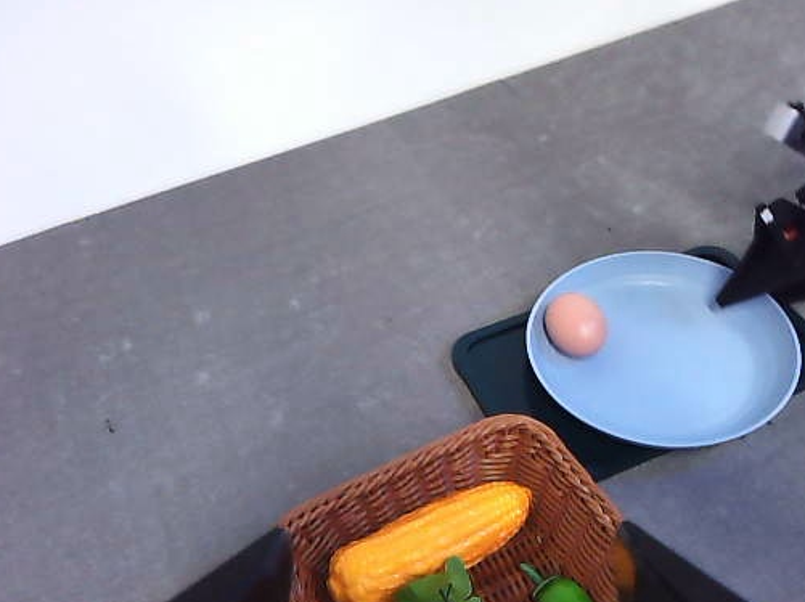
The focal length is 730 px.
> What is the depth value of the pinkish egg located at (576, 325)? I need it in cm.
about 57.0 cm
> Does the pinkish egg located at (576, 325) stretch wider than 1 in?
yes
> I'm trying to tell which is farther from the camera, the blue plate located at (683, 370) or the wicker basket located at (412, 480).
the blue plate
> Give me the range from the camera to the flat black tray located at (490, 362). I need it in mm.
about 596 mm
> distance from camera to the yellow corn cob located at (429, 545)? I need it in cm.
about 43.5 cm
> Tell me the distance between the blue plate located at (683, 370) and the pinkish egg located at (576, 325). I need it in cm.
about 9.4 cm
